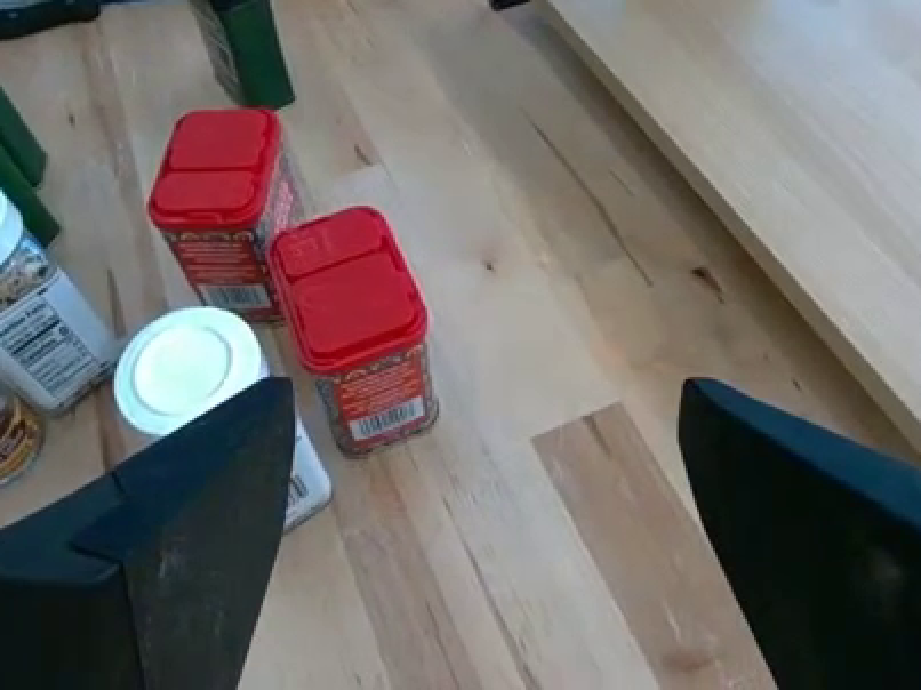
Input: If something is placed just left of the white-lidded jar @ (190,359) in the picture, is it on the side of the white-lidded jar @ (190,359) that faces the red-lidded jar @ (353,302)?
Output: No.
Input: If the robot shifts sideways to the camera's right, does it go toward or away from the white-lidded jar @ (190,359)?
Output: Away from.
